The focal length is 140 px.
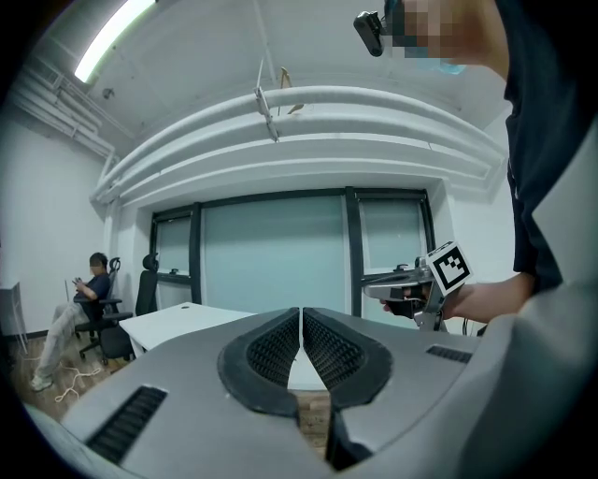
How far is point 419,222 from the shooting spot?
50.66 inches

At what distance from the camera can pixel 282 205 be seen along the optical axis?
1.424 m

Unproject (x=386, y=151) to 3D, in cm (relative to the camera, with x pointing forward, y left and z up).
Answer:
(100.3, -75.4, 76.7)

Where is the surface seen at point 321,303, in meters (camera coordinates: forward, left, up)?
(1.295, -0.212, -0.634)

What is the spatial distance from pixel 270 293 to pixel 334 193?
1.190 meters

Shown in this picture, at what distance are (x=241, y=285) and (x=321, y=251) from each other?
0.906 metres

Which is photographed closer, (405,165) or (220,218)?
(405,165)

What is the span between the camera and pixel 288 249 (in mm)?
1374

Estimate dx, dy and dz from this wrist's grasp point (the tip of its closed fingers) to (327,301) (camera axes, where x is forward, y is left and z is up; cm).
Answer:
(118.4, -25.9, -56.2)

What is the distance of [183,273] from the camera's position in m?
1.435

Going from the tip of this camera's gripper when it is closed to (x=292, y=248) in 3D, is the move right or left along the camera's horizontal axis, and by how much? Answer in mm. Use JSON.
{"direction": "left", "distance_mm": 78}

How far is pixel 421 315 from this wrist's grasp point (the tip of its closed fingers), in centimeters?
24.2

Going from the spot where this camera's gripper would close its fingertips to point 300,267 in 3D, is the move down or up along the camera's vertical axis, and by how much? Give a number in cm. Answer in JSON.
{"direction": "down", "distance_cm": 22.2}

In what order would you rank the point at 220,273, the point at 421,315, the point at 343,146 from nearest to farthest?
the point at 421,315
the point at 343,146
the point at 220,273

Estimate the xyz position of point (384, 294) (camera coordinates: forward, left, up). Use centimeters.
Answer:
(22.0, -15.1, -9.9)

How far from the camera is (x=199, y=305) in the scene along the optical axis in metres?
0.967

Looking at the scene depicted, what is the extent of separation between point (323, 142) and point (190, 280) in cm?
193.2

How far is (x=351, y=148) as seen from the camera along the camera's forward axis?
40.26 inches

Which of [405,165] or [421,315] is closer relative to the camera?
[421,315]

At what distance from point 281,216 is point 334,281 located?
2.723 feet

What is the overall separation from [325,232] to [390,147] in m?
0.977

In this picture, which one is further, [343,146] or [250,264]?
[250,264]

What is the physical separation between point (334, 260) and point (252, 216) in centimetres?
94.7

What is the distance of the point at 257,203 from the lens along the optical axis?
1452 millimetres

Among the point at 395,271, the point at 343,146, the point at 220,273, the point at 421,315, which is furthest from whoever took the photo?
the point at 220,273

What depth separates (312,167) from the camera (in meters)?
1.080

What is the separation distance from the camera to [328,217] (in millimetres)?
1372
